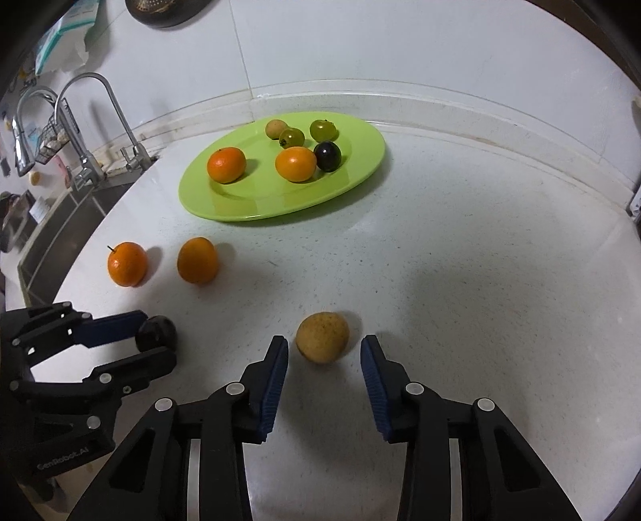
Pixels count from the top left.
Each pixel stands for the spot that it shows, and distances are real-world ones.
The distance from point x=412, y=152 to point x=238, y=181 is 18.8 cm.
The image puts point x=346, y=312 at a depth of 14.2 cm.
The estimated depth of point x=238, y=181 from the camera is 22.5 cm.
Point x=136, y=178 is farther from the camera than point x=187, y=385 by 22.1 cm.
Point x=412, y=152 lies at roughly 23.5 cm from the camera.
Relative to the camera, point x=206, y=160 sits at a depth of 24.7 cm.
